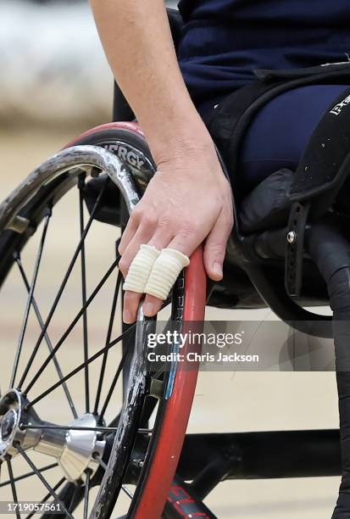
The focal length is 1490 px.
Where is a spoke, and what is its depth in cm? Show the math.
Location: (83, 295)
Opposite edges: (80, 178), (88, 412)
Span in pixels = sqrt((88 - 80)^2 + (412 - 178)^2) = 234 px
True span ≈ 25.4 cm
Distance = focal length * true span / span in pixels = 1490 * 25.4 / 234 = 161.7 cm
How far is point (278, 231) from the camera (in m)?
1.331
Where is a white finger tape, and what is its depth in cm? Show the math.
Location: (165, 272)
Opposite edges: (152, 295), (178, 251)
Span in pixels = sqrt((178 - 152)^2 + (295 - 251)^2) = 51 px
True span ≈ 4.4 cm
Distance = focal length * true span / span in pixels = 1490 * 4.4 / 51 = 128.5 cm
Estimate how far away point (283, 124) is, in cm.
134.0
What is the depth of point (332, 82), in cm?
137.1
